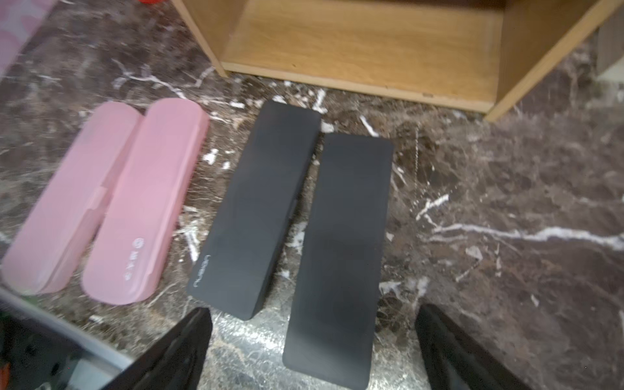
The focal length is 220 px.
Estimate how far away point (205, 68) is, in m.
0.298
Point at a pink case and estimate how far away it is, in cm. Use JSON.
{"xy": [128, 253], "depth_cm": 21.9}
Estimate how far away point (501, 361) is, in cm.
17.2
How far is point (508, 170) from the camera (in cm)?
21.0
